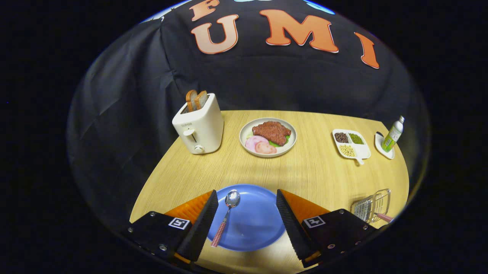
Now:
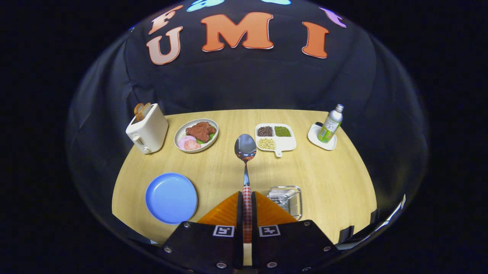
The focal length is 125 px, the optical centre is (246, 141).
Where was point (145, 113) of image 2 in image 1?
[202, 101]
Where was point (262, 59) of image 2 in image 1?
[329, 61]
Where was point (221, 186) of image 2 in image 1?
[310, 199]
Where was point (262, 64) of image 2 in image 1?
[329, 67]
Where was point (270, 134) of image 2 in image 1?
[347, 140]
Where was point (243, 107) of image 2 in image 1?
[307, 110]
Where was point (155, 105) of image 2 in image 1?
[212, 95]
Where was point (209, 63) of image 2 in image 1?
[274, 58]
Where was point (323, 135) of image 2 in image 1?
[387, 145]
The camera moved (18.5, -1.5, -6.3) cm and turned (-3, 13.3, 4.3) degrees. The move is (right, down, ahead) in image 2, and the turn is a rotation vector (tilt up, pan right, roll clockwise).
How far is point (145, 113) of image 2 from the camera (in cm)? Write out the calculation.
In image 1: (202, 101)
Lens distortion: too large to triangulate
Depth by eye ≈ 37.8 cm
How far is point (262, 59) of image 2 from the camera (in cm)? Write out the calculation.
In image 1: (329, 61)
Lens distortion: too large to triangulate
Depth by eye ≈ 47.2 cm
